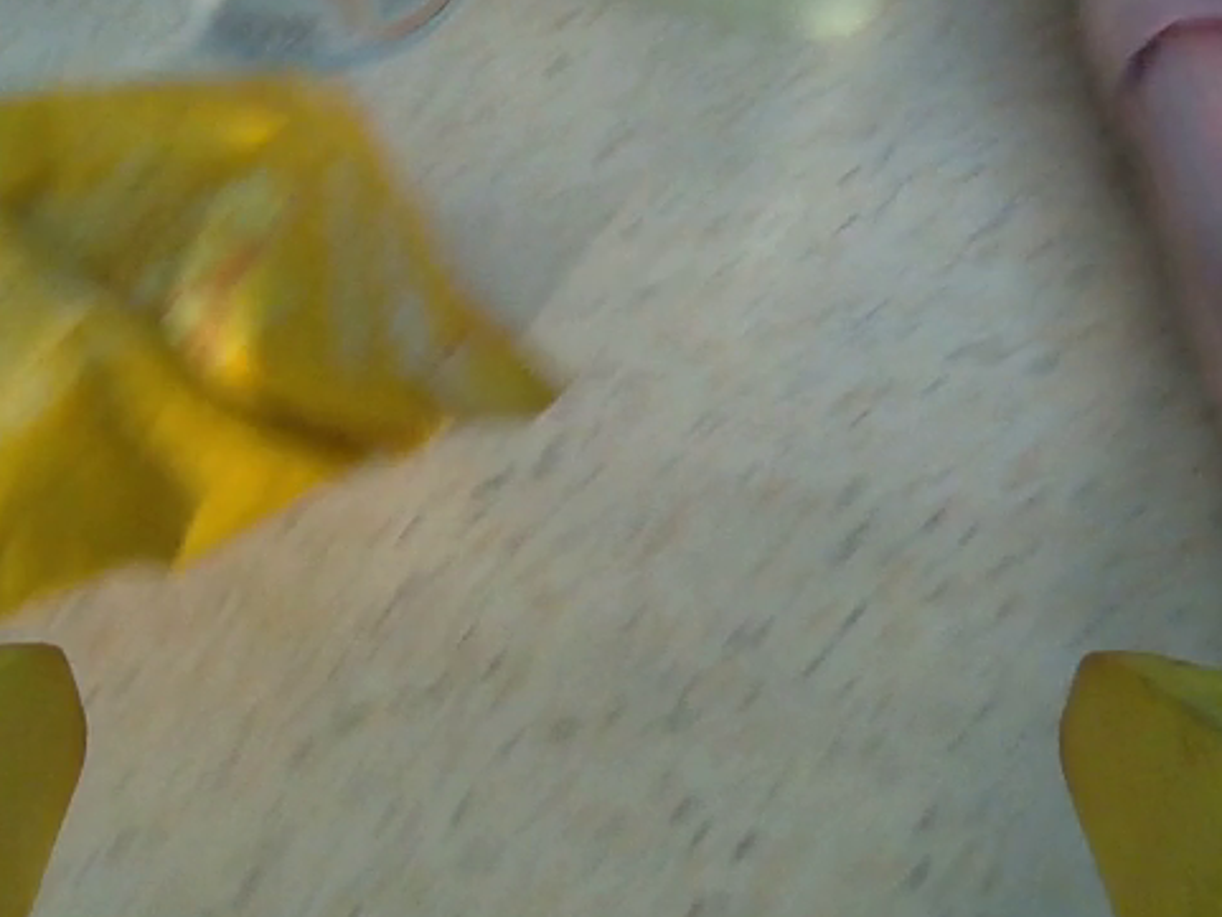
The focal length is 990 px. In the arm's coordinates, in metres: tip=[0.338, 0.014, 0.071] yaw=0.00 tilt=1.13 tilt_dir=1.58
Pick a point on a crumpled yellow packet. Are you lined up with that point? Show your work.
Crumpled yellow packet: pixel (123, 374)
Spot straight below the gripper: (577, 845)
Error right in the image ~ -0.058 m
Error up in the image ~ 0.045 m
Image right, in the arm's axes = (cos(yaw), sin(yaw)) = (cos(0.00), sin(0.00)) = (1.000, 0.000)
Image up, in the arm's axes = (-sin(yaw), cos(yaw)) = (0.000, 1.000)
Move = error right * image right + error up * image up = -0.058 * (1.000, 0.000) + 0.045 * (0.000, 1.000) = (-0.058, 0.045) m
Target = tip + move = (0.338, 0.014) + (-0.058, 0.045) = (0.280, 0.059) m
Distance to move = sqrt((-0.058)**2 + 0.045**2) = 0.073 m
Lined up (within 0.02 m)? 0.073 >= 0.02, so no
